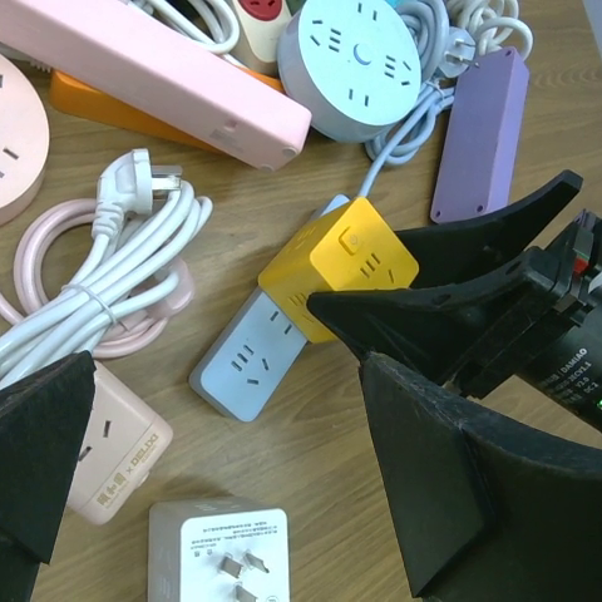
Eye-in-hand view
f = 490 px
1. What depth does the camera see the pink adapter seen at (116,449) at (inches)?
Approx. 8.9 in
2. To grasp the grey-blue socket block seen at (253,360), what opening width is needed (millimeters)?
Approx. 48 mm
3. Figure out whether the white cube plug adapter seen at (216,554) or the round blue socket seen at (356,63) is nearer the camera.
The white cube plug adapter
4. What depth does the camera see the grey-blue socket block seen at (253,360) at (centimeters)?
Approx. 29.7 cm
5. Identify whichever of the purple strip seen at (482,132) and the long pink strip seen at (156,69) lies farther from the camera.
The purple strip
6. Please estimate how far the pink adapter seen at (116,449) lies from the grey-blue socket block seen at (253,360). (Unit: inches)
Approx. 4.0 in
